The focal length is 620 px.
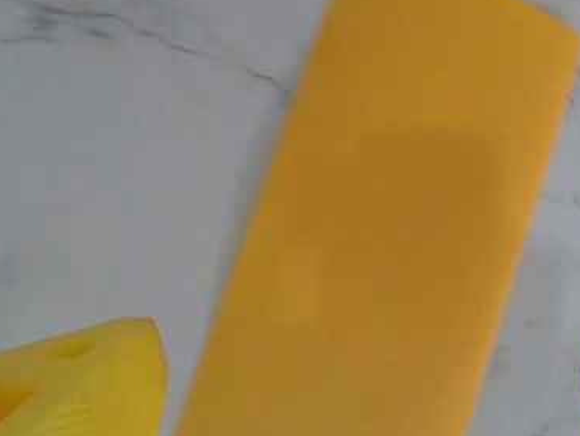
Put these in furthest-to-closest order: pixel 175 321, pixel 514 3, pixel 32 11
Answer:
pixel 514 3, pixel 175 321, pixel 32 11

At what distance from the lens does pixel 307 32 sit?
0.619 ft

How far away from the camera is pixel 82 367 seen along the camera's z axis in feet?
0.263

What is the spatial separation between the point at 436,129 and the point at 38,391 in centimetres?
16.0

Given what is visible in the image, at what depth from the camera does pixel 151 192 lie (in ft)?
0.593

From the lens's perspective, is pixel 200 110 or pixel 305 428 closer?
pixel 200 110

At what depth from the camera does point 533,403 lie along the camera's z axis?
231mm

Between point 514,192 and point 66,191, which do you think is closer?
point 66,191

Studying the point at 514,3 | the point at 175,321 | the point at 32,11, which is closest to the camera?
the point at 32,11

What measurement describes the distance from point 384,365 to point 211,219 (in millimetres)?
77

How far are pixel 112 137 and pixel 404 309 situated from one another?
108 mm

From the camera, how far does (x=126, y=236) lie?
0.591ft

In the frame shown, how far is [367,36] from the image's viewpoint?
19.5cm

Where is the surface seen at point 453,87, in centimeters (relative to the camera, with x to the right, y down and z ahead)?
(5.7, -4.5, 20.6)

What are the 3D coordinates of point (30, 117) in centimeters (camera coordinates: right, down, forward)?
(-6.8, -2.7, 16.9)

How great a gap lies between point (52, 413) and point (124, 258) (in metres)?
0.112

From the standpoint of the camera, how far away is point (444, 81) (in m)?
0.205

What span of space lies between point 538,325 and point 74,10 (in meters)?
0.190

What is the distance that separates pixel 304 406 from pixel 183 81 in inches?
4.24

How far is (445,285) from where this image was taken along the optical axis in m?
0.214

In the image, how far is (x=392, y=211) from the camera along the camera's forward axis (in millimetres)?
204

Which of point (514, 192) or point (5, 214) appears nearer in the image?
point (5, 214)

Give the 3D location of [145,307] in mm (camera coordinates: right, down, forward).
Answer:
(-40, 25, 184)
